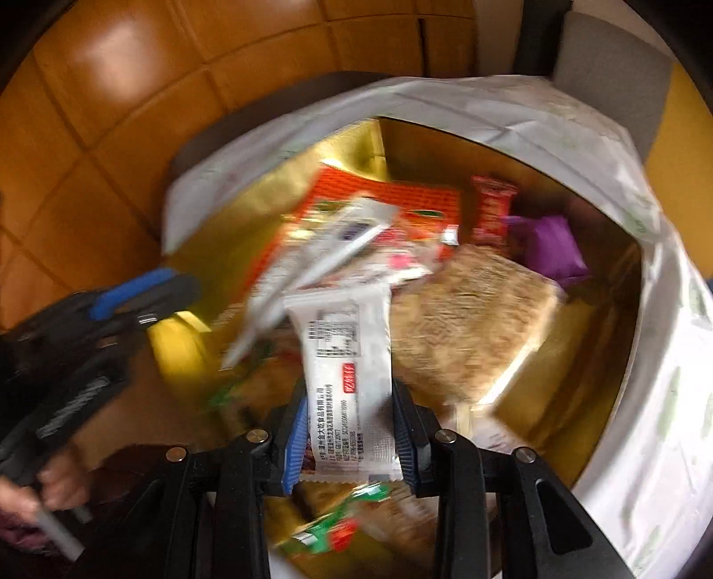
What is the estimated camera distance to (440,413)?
0.115 m

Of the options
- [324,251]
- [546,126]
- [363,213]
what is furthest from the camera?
[546,126]

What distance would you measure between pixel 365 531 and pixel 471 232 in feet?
0.681

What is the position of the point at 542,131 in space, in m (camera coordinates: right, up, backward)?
(0.280, 0.261, -0.260)

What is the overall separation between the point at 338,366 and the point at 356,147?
0.232 metres

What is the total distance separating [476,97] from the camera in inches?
13.08

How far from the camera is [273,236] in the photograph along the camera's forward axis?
23.7 cm

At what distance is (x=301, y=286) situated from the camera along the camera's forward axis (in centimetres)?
17.2

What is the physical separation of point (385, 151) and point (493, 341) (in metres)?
0.237

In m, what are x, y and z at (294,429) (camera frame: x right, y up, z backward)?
(-0.019, -0.039, -0.083)

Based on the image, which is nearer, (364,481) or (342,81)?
(364,481)

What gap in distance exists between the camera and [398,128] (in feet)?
0.739

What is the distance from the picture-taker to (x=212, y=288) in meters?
0.223

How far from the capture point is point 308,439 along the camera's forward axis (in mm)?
101

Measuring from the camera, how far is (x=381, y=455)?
0.329ft

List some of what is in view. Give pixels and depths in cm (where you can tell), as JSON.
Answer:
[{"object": "brown cracker block", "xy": [473, 321], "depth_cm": 12.2}, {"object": "small red bar", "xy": [490, 209], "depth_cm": 18.1}, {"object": "open gold tin", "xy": [593, 356]}, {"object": "purple packet", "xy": [553, 250], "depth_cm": 13.9}, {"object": "large orange packet", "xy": [401, 192], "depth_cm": 22.7}, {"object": "white printed snack packet", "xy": [348, 356], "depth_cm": 11.0}]

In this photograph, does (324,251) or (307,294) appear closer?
(307,294)

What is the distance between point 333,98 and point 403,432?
1.831 feet
